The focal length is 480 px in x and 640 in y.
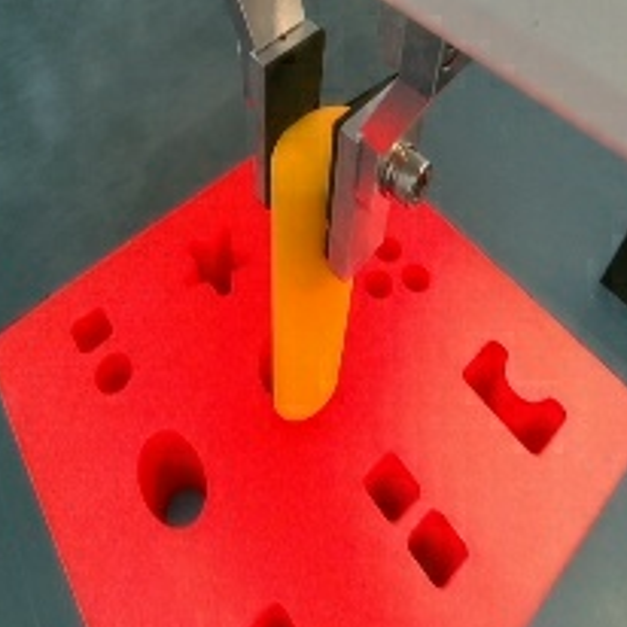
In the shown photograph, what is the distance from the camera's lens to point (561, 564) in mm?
191

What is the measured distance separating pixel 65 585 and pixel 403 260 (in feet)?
0.702

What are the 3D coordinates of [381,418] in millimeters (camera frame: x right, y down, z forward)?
(31, 36, 218)

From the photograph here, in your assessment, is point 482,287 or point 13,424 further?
point 482,287

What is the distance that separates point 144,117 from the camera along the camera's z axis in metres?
0.324

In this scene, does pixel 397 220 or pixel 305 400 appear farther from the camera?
pixel 397 220

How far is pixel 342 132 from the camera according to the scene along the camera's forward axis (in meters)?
0.106

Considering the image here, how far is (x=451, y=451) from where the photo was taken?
0.212 m

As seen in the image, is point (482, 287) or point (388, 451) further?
point (482, 287)

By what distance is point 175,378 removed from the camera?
22.6cm

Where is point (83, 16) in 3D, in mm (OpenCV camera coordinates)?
(-151, -146, 301)

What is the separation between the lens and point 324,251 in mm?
147

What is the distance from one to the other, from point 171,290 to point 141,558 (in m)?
0.105

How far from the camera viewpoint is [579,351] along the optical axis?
0.779 ft

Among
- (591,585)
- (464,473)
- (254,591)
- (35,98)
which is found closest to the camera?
(254,591)

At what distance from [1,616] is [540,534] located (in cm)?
24.7

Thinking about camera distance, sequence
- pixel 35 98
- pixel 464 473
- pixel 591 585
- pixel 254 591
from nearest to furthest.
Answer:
pixel 254 591 → pixel 464 473 → pixel 591 585 → pixel 35 98

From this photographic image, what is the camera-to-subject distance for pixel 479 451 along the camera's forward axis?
21.2cm

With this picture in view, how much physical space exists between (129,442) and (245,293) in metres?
0.080

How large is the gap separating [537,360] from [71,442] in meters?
0.220

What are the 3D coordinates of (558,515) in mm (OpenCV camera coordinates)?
(100, 62, 200)

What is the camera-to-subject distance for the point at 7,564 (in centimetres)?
23.1
